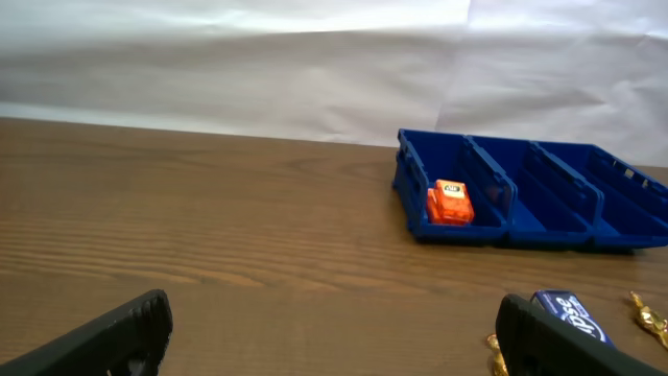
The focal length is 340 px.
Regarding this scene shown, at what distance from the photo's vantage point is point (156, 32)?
528 mm

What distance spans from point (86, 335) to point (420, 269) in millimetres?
328

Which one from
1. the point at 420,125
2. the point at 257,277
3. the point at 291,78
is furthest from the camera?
the point at 420,125

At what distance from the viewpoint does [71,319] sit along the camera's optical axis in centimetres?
27.3

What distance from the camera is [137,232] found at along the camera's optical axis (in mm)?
370

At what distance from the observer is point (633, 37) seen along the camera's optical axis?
530 millimetres

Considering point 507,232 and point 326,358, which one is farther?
point 507,232

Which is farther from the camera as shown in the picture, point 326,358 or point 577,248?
point 577,248

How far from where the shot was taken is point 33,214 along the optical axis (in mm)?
379

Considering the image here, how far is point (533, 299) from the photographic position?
0.311 m

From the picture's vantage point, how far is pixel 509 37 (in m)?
0.527

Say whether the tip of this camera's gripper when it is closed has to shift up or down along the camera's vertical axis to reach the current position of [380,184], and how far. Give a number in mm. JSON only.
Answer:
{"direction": "up", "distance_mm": 43}

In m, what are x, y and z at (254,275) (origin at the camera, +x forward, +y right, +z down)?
(0.331, -0.071, 0.084)

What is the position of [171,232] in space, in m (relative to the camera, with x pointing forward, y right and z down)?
(0.375, -0.172, 0.048)

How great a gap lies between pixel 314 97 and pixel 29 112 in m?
0.509

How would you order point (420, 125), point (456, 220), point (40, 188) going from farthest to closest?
point (420, 125)
point (40, 188)
point (456, 220)

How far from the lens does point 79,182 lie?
443 mm

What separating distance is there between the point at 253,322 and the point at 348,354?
0.083 meters

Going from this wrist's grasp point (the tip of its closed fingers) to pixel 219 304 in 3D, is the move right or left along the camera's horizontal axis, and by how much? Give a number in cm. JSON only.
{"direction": "left", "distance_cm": 9.5}

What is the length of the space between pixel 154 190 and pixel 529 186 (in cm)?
51.3

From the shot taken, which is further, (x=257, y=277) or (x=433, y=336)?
(x=257, y=277)

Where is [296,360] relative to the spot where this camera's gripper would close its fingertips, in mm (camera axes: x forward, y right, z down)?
(163, -23, 96)

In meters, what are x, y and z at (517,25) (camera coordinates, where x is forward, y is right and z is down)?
(0.519, 0.295, -0.253)

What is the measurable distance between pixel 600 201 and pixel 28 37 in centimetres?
83.1

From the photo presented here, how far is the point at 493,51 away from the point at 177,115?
0.542 m

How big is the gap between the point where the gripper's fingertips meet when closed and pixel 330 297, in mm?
228

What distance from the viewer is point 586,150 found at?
490 millimetres
